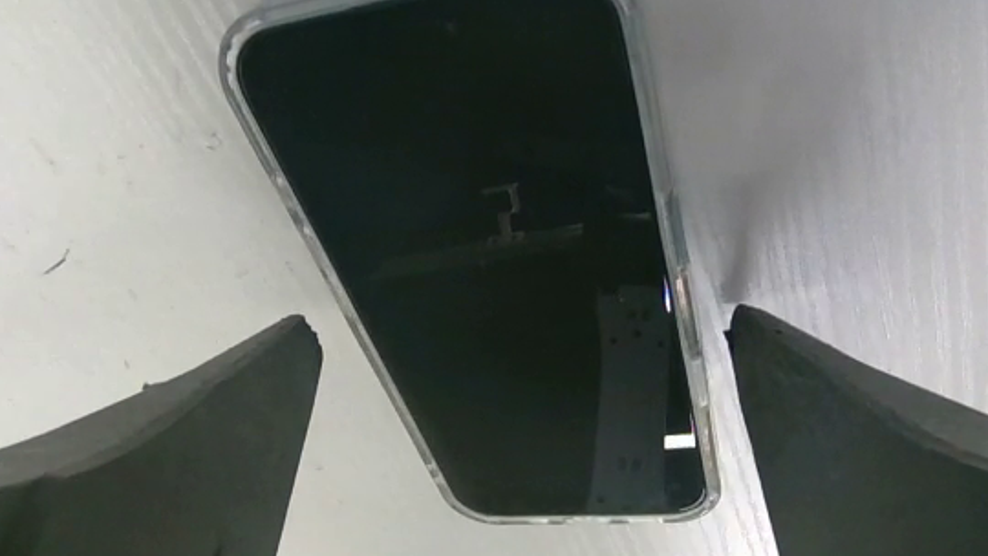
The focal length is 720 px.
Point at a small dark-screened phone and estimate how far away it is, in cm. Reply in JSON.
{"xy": [451, 130], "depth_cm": 13.4}
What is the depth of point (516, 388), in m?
0.173
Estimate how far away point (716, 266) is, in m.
0.148
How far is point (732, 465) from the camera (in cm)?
18.5
